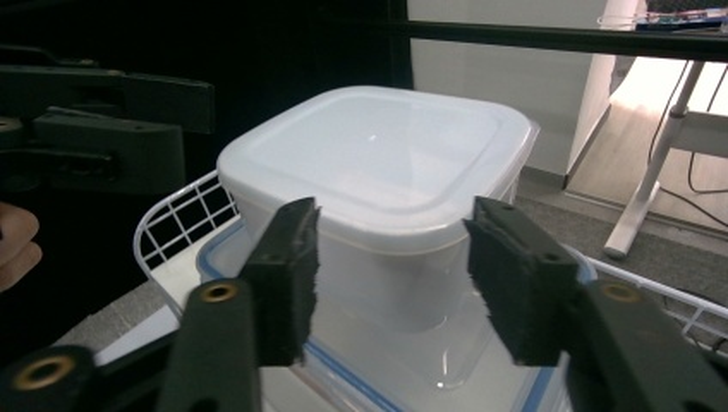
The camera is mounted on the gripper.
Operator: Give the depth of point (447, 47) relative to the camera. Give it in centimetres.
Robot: 156.5 centimetres
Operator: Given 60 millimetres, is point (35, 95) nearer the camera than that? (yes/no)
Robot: no
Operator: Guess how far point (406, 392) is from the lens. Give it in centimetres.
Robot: 14.3 centimetres
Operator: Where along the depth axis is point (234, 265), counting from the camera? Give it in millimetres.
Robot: 210 millimetres
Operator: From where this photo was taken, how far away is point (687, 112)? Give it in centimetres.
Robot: 120.7 centimetres
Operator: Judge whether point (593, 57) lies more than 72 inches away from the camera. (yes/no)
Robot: no
